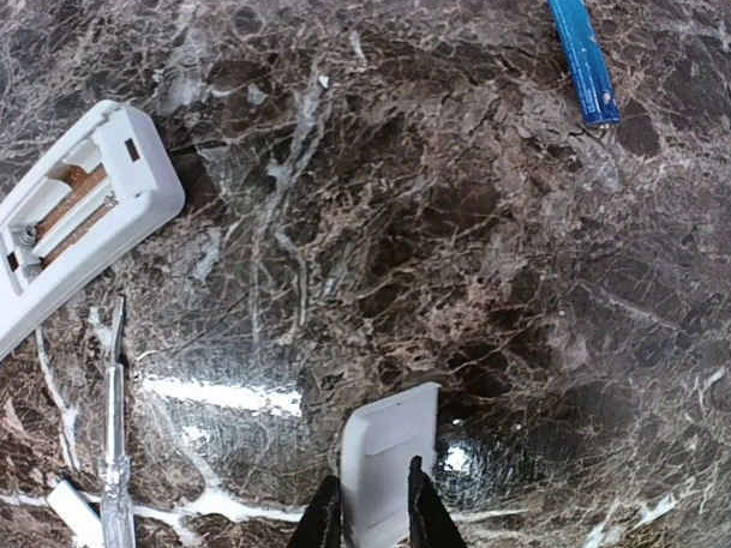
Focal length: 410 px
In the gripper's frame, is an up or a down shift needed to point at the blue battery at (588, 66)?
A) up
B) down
A)
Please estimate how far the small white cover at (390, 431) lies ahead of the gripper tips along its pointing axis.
1.1 centimetres
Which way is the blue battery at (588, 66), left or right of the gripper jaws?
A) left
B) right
B)
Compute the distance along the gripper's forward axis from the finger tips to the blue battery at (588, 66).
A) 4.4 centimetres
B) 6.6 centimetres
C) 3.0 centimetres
A)
